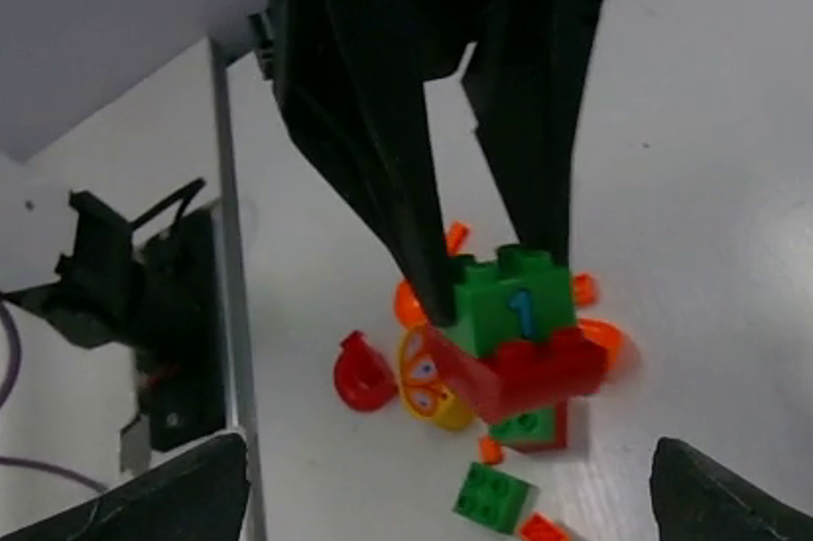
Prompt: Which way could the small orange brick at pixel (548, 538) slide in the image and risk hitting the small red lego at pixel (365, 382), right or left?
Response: left

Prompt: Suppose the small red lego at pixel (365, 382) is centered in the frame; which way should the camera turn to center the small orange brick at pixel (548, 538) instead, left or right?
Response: right

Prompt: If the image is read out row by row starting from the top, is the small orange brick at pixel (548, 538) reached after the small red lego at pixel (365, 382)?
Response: yes

